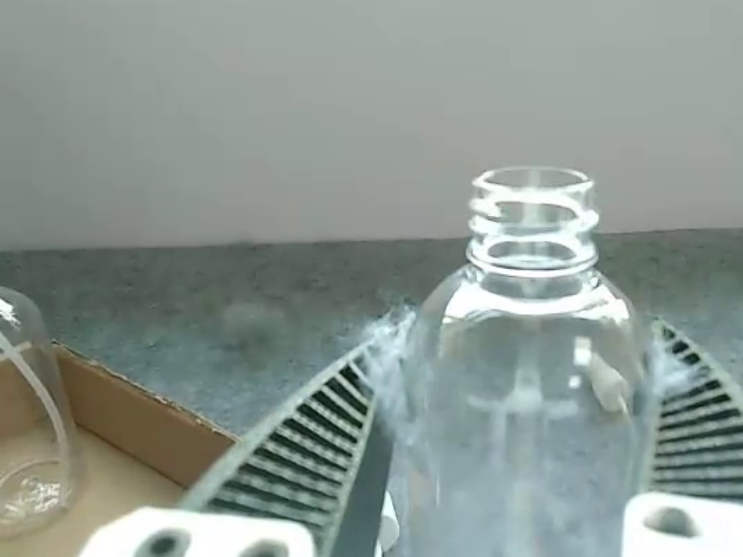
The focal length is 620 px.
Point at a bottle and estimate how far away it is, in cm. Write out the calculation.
Position in the image: (42, 469)
Endpoints: (40, 315), (40, 525)
Size in the image = 525 − 315 = 210 px
Actual size ≈ 8.5 cm
Depth = focal length × actual size ÷ size in the image = 620 × 8.5 ÷ 210 = 25.1 cm
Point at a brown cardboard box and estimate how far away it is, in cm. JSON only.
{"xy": [149, 448], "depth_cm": 26.8}
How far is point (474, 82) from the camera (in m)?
0.443
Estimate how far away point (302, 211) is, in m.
0.465
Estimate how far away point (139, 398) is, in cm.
26.1
